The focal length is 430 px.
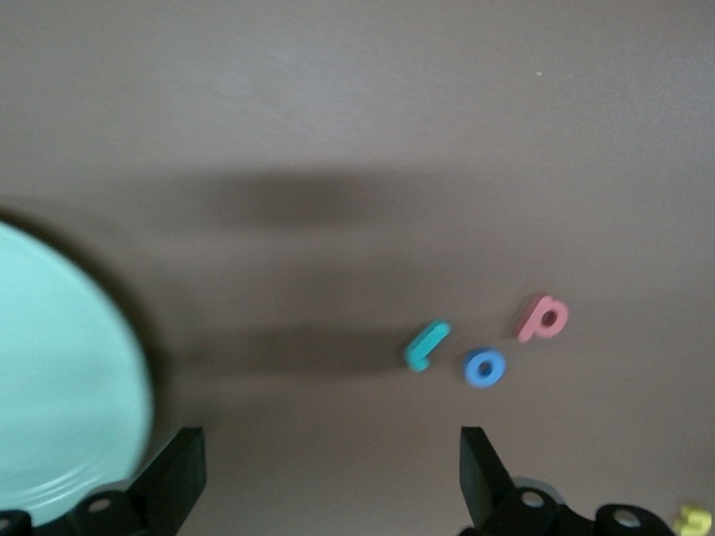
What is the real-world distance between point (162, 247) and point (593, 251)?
0.828ft

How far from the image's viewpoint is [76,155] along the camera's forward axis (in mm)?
210

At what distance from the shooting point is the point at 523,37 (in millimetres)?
224

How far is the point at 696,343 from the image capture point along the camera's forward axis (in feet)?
0.979

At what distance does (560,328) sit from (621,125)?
125 millimetres

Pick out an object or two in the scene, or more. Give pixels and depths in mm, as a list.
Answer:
- green plate [56, 379]: 235 mm

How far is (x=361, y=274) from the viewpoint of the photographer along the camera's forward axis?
249mm

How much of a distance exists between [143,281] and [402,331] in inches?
5.87

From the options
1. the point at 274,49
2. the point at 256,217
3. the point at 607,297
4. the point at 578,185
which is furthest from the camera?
the point at 607,297

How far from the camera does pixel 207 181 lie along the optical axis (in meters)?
0.223

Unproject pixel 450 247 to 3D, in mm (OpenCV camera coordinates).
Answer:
(52, -15, 252)

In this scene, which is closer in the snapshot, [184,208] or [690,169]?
[184,208]

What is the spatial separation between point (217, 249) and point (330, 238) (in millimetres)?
61

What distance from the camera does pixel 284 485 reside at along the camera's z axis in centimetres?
28.3

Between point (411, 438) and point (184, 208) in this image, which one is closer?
point (184, 208)

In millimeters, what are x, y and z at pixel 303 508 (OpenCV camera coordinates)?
(-39, 159, 290)

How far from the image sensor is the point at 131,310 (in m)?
0.235

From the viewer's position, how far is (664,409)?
1.022ft
